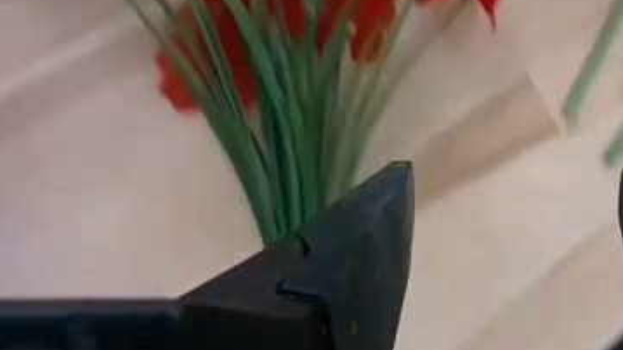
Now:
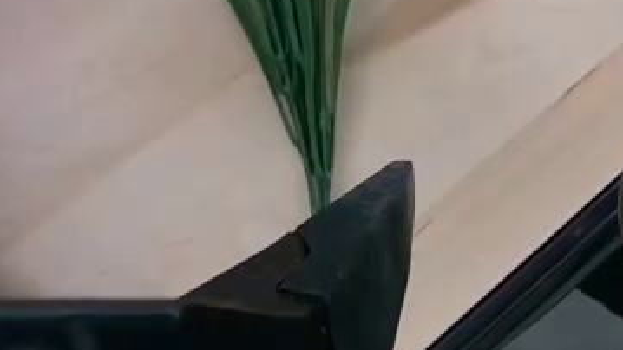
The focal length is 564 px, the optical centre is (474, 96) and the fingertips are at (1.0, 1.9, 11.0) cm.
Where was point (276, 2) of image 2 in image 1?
[285, 184]
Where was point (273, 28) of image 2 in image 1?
[279, 208]
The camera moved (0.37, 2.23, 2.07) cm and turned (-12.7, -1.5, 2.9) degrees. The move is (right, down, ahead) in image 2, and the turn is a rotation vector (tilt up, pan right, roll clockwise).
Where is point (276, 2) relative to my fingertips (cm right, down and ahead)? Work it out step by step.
In image 1: (285, 184)
Lens distortion: small
With the camera's turn undone = (285, 184) rotated by (12.7, 1.5, -2.9) degrees = (305, 67)
Disparity in y = 67 - 2 = 65 px
Pixels from centre = 67 - 96 = -29 px
Depth = (focal length · move down - pixels from centre · move ahead) / disparity = (564 · 2.23 - (-29) · 2.07) / 65 = (1257.72 - (-60.03)) / 65 = 1317.75 / 65 = 20.3 cm
Right of the camera = (x - centre x) · depth / focal length = (276 - 474) · 20.3 / 564 = -7.1 cm
Down from the camera = (y - centre y) · depth / focal length = (2 - 96) · 20.3 / 564 = -3.4 cm
From the fingertips = (right, down, depth) - fingertips = (-7.1, -3.4, 20.3) - (1.0, 1.9, 11.0) = (-8.1, -5.3, 9.3) cm
Between the fingers? no
